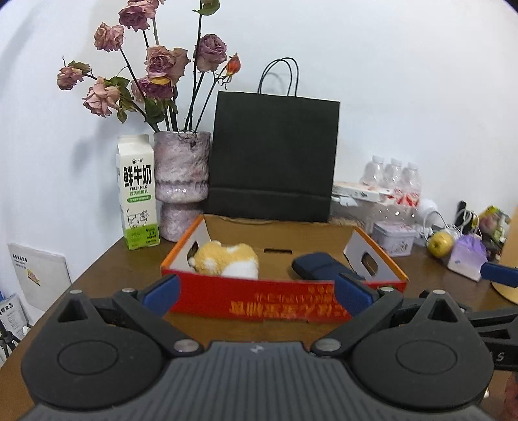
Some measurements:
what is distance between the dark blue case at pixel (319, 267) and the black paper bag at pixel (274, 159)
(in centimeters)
23.0 cm
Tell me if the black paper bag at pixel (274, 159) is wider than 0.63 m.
No
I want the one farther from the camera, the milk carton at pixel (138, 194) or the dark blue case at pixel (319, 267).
The milk carton
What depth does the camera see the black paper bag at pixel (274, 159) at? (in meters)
0.470 m
